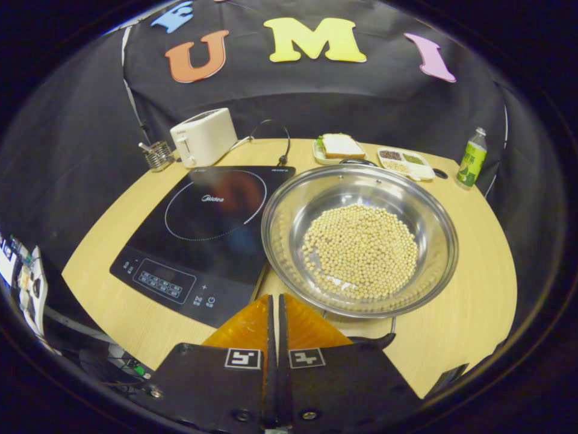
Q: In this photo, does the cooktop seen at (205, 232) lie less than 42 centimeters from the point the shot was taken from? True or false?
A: true
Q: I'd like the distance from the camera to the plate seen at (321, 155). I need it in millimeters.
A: 511 millimeters
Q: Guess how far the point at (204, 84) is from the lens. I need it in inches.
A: 22.1 inches
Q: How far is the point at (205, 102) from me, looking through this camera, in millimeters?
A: 625 millimeters
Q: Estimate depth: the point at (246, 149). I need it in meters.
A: 0.617 meters
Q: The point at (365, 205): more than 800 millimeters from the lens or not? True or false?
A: false
